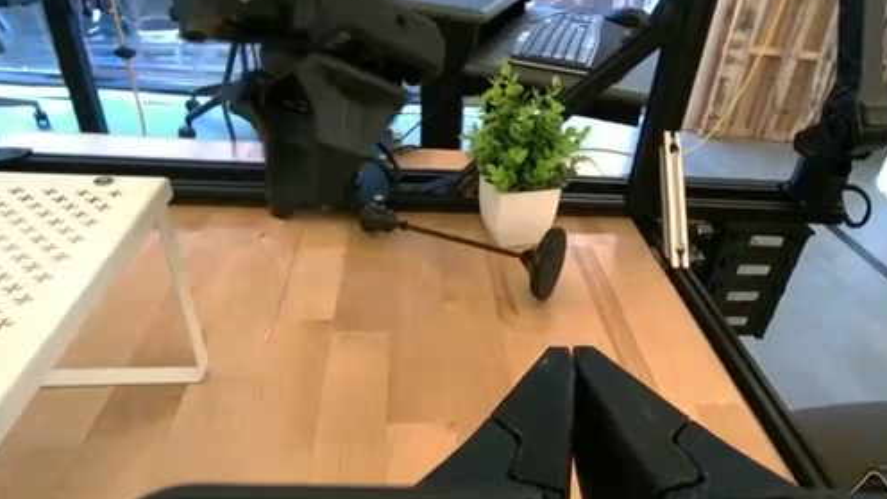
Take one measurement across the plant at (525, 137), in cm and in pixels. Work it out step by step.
Real size ≈ 10.4 cm
Endpoints: (505, 191), (543, 89)
Size in pixels = √((543 − 505)² + (191 − 89)²) = 109 px
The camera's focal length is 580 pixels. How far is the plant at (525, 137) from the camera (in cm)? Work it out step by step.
Distance from the camera = focal length × real size / size in pixels = 580 × 10.4 / 109 = 55.3 cm
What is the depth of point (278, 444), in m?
0.385
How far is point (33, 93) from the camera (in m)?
2.701
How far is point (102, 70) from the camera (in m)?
2.641
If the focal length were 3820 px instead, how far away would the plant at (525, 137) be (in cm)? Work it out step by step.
Distance from the camera = focal length × real size / size in pixels = 3820 × 10.4 / 109 = 364.5 cm
